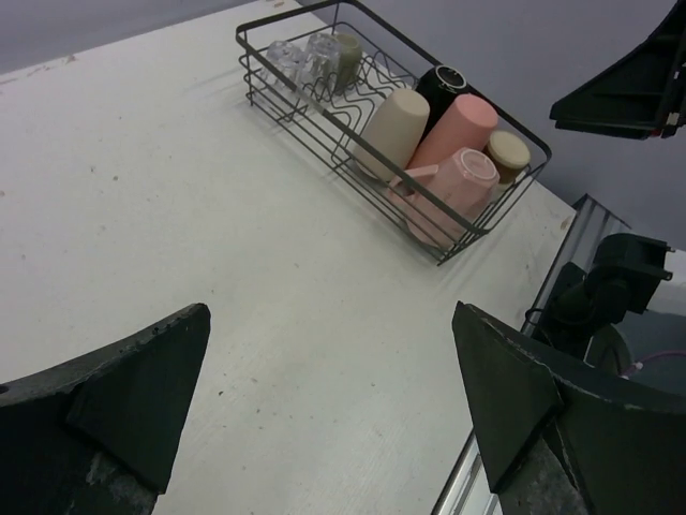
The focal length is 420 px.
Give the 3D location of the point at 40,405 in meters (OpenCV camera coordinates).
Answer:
(-0.052, 0.024, 0.069)

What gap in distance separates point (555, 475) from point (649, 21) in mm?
734

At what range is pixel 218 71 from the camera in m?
0.63

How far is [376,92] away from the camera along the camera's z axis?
2.367ft

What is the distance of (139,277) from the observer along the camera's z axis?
0.43 meters

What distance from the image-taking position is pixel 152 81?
0.58 meters

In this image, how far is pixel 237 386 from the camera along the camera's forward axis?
0.40 m

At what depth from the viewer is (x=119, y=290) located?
41.3cm

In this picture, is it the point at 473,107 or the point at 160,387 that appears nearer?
the point at 160,387

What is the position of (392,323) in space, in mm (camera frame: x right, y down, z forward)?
(51, 74, 494)

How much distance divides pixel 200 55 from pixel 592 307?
0.65 m

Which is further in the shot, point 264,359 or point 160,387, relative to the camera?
point 264,359

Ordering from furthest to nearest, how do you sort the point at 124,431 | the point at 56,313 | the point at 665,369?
the point at 665,369
the point at 56,313
the point at 124,431

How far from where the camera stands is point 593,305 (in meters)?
0.49

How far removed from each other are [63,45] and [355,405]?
0.60m

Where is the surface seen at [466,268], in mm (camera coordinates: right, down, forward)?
(162, 11, 579)

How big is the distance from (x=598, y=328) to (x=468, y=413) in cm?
22.0

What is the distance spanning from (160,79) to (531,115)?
613 millimetres

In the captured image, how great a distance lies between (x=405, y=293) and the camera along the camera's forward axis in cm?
52.4

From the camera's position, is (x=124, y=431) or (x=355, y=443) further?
(x=355, y=443)

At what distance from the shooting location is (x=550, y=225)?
692 millimetres

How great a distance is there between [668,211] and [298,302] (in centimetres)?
65.7

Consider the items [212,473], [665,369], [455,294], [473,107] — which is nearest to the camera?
[212,473]
